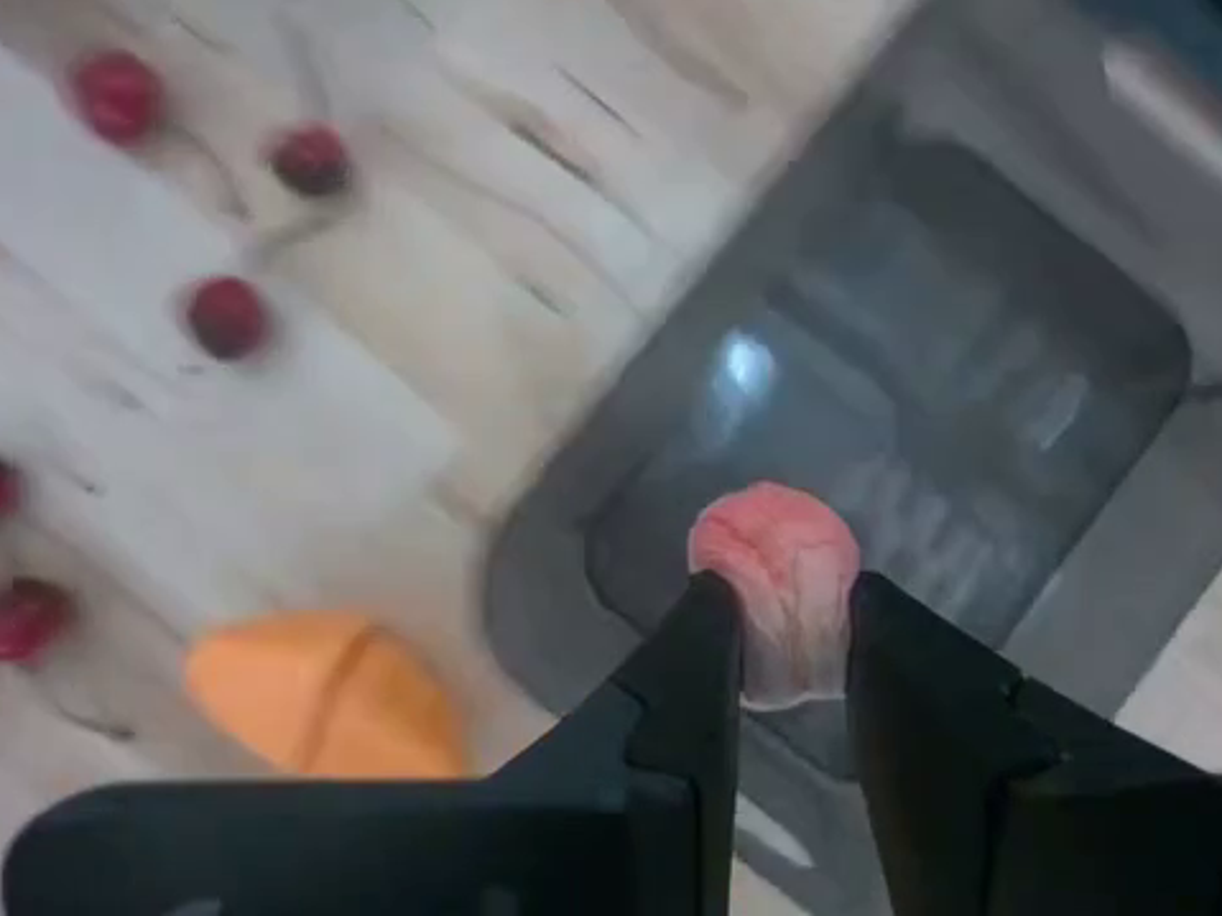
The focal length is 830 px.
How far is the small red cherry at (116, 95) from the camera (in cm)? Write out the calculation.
True span ~ 2.3 cm
Edges: (88, 124), (146, 66)
Span in the image = sqrt((146 - 88)**2 + (124 - 66)**2) = 82 px
Depth = focal length * true span / span in the image = 830 * 2.3 / 82 = 23.3 cm
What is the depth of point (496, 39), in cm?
24.9
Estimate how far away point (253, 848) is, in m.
0.04
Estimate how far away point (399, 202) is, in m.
0.25
